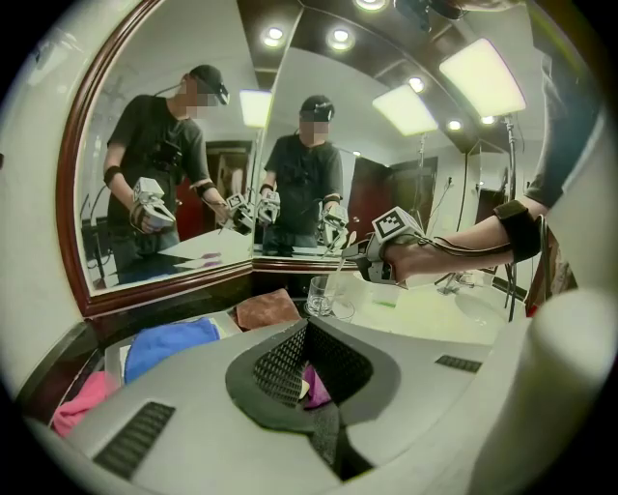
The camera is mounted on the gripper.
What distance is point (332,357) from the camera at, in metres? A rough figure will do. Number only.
0.07

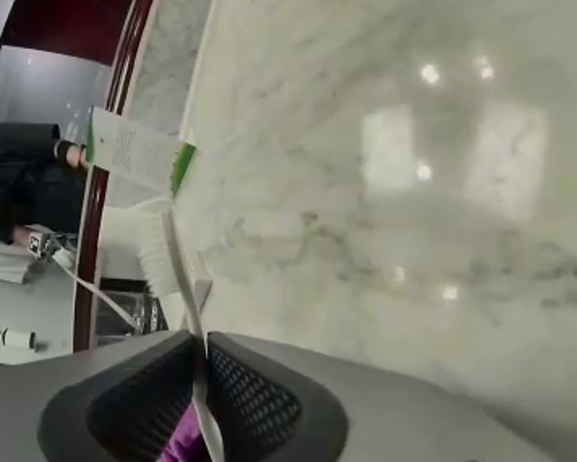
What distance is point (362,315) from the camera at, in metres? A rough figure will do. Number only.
0.10

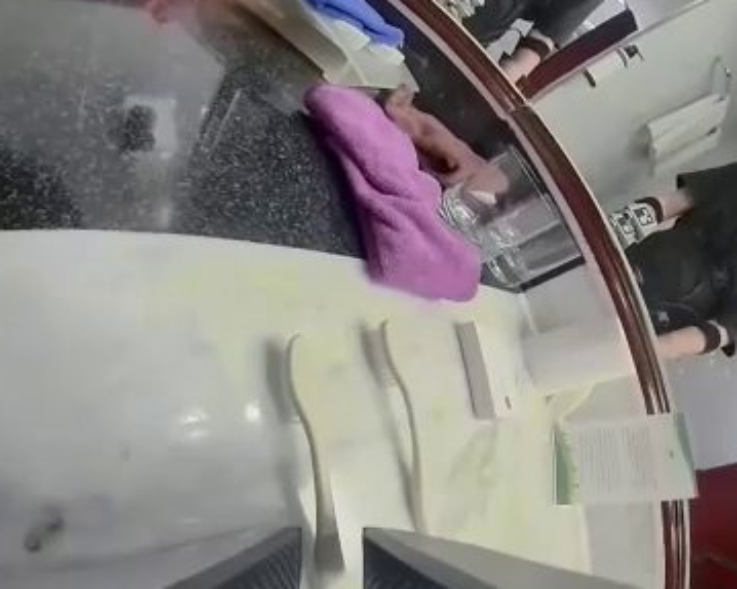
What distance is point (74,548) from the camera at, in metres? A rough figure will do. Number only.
0.04

